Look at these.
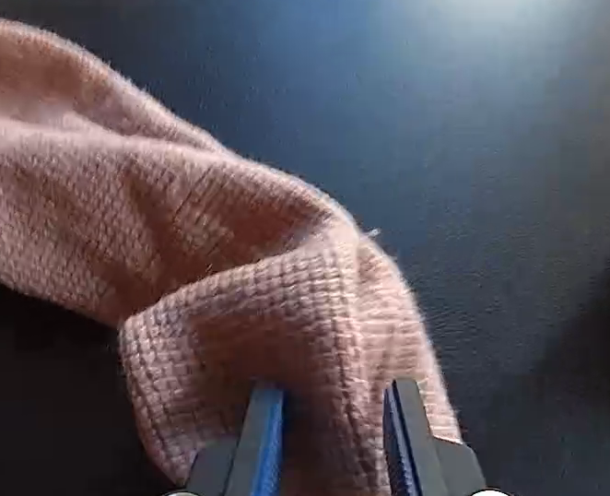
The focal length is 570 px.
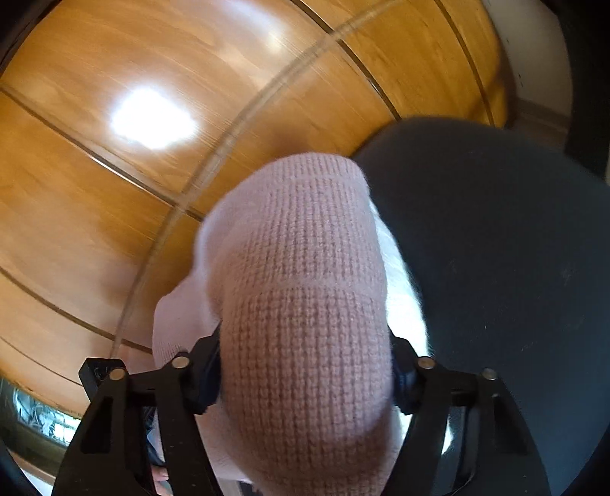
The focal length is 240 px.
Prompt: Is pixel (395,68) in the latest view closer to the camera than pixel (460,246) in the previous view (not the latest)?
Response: nope

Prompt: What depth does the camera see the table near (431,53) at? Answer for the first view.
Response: 28.3 cm

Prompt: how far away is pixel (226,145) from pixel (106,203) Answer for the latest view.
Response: 20.9 cm

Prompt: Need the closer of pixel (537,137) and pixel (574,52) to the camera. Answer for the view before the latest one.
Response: pixel (537,137)

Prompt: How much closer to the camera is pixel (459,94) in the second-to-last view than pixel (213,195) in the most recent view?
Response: 6.8 cm

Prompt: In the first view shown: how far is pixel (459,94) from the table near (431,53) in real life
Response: 3.5 cm

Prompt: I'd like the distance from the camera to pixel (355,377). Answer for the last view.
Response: 7.7 cm

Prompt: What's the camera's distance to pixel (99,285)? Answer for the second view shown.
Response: 31.7 cm

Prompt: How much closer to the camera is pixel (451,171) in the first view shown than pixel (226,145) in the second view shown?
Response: 6.6 cm

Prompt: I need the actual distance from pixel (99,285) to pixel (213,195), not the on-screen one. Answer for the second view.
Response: 28.4 cm

